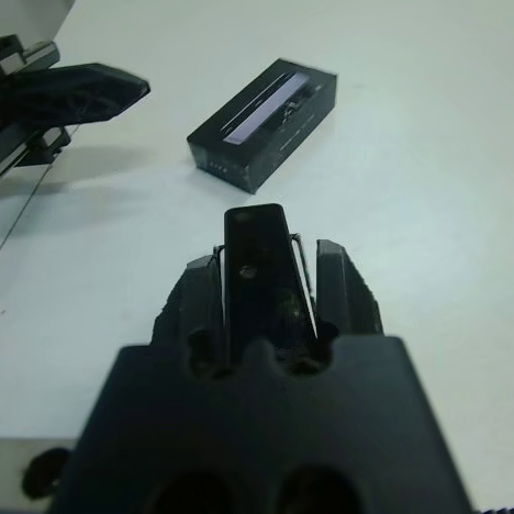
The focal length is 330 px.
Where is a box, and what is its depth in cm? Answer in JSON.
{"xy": [246, 141], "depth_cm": 21.5}
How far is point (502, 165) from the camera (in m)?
0.216
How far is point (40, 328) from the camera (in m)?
0.189
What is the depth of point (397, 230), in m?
0.199
